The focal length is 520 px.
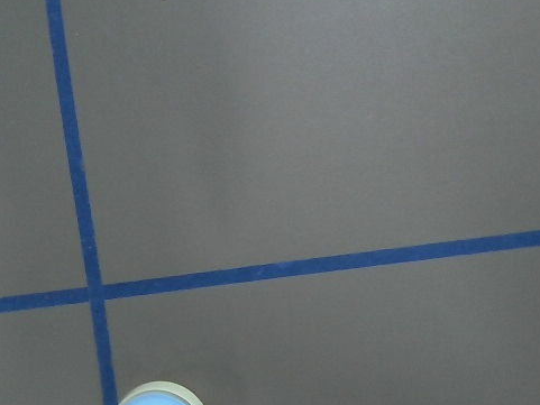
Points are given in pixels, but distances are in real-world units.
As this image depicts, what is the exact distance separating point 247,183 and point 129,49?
0.387ft

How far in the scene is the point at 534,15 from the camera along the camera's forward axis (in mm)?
338

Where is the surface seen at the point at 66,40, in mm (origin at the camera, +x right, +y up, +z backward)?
(-135, 108, -342)

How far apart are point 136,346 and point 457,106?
0.855ft

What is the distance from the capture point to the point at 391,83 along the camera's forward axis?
339mm

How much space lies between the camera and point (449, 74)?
0.34m

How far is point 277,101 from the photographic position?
34.0 centimetres

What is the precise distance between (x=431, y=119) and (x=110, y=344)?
25.6 cm

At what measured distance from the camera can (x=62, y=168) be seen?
0.34m

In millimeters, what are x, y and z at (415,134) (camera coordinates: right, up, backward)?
(94, 44, -338)

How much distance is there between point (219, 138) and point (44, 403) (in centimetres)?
21.2

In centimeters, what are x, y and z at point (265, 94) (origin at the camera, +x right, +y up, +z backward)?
(-0.3, 7.0, -34.0)

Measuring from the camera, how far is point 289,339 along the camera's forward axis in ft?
1.10

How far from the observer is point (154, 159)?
0.34 metres

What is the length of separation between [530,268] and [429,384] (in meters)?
0.10

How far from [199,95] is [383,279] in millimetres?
170

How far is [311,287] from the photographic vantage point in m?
0.34

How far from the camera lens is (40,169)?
0.34 m
